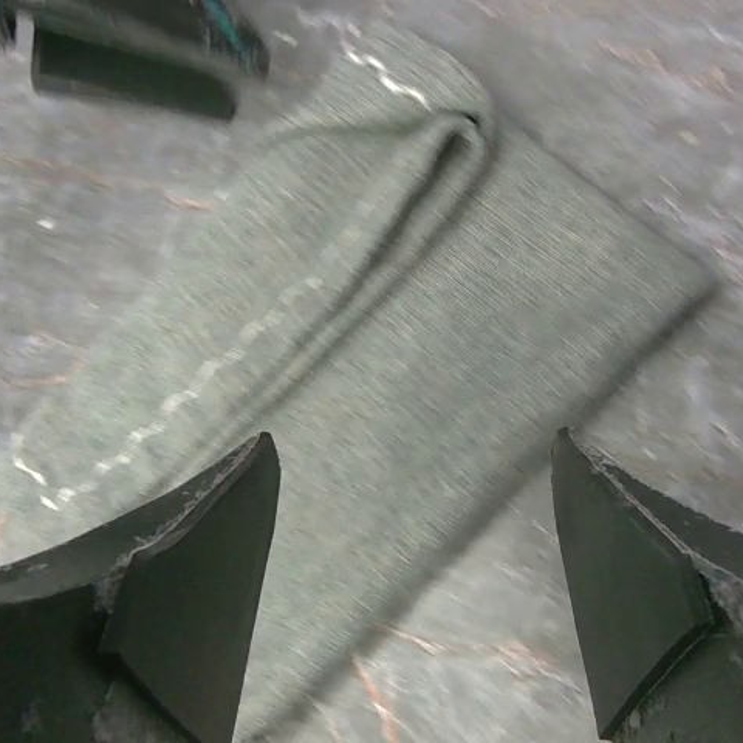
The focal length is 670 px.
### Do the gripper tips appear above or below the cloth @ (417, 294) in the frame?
Below

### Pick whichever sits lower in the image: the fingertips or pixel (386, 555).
Pixel (386, 555)

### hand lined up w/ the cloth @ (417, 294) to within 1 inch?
No

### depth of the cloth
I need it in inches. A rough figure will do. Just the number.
10

